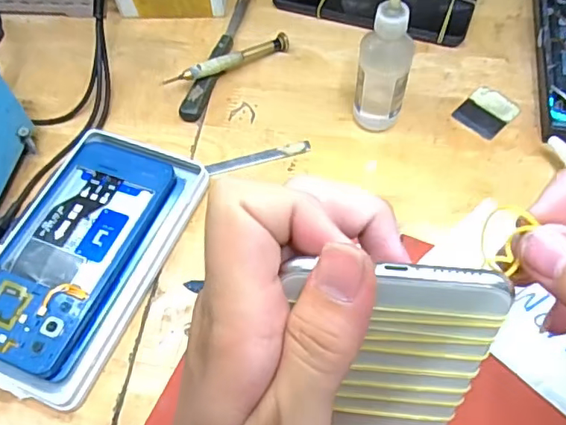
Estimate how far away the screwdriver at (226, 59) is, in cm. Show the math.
Edge pixels: (163, 84), (288, 38)
Physical span parallel to the image plane ≈ 10.3 cm
Span in the image = sqrt((288 - 163)^2 + (84 - 38)^2) = 133 px
Focal length ≈ 540 px
Depth = focal length * physical span / span in the image = 540 * 10.3 / 133 = 41.8 cm
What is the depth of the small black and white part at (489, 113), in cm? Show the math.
Edge pixels: (469, 129), (504, 95)
Physical span parallel to the image plane ≈ 3.5 cm
Span in the image = sqrt((504 - 469)^2 + (129 - 95)^2) = 49 px
Depth = focal length * physical span / span in the image = 540 * 3.5 / 49 = 38.6 cm
